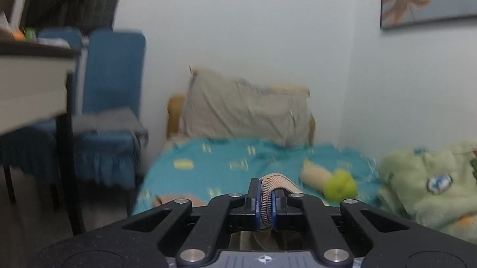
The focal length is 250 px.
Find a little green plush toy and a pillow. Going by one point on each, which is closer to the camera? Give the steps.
Little green plush toy: at (338, 186), depth: about 71.5 cm
Pillow: at (222, 107), depth: about 119.5 cm
Compare the depths: 71.5 < 119.5
Closer to the camera: little green plush toy
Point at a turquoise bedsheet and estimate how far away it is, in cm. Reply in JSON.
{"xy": [203, 169], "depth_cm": 80.6}
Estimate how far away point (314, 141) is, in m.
1.612
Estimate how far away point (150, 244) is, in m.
0.060
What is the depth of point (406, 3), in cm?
106.4
